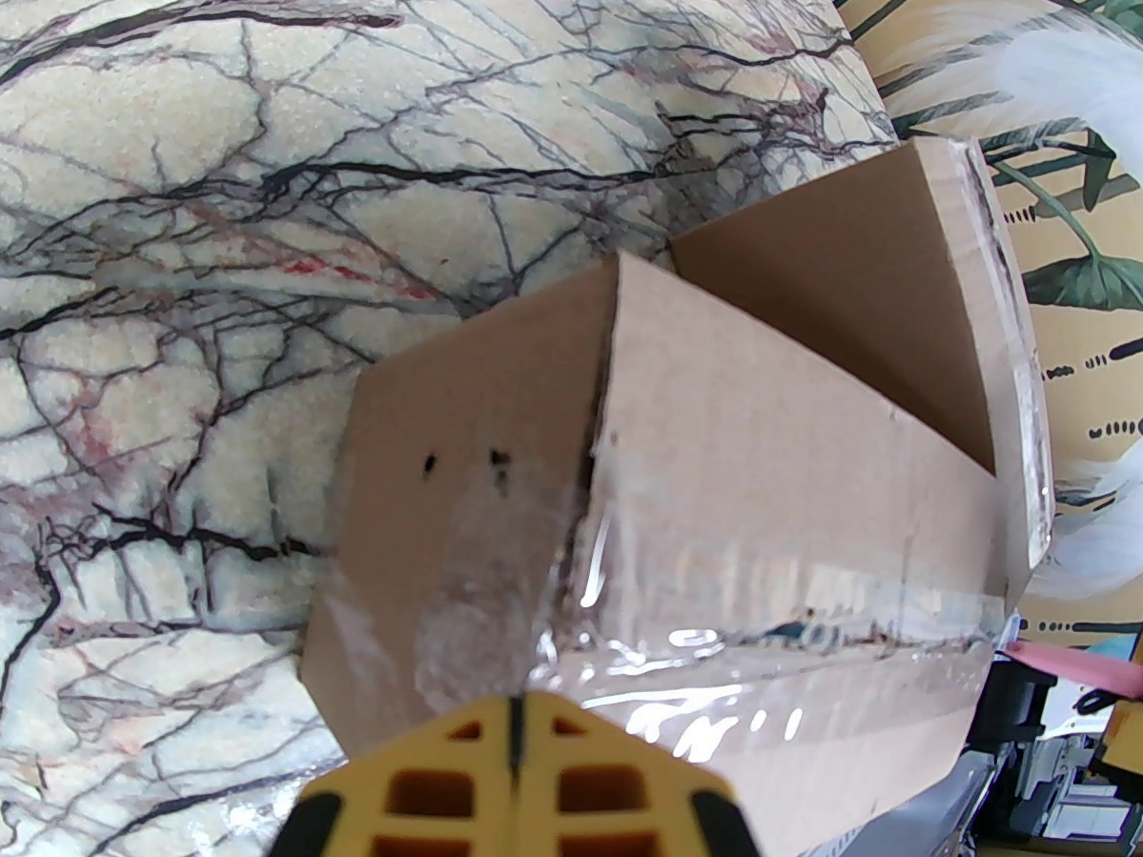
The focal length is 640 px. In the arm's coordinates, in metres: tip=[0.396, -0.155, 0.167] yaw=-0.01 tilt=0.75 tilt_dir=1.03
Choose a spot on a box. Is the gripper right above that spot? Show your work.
Box: at (634, 496)
Spot straight below the gripper: (302, 579)
Gap right in the image ≈ 0.028 m
Gap up in the image ≈ 0.031 m
Image right, in the arm's axes = (cos(yaw), sin(yaw)) = (cos(-0.01), sin(-0.01)) = (1.000, -0.010)
Image up, in the arm's axes = (-sin(yaw), cos(yaw)) = (0.010, 1.000)
Move = gap right × image right + gap up × image up = 0.028 × (1.000, -0.010) + 0.031 × (0.010, 1.000) = (0.028, 0.031) m
Goal = tip + move = (0.396, -0.155) + (0.028, 0.031) = (0.424, -0.124) m
Distance to move = √(0.028² + 0.031²) = 0.042 m
Lined up (within 0.02 m)? 0.042 ≥ 0.02, so no
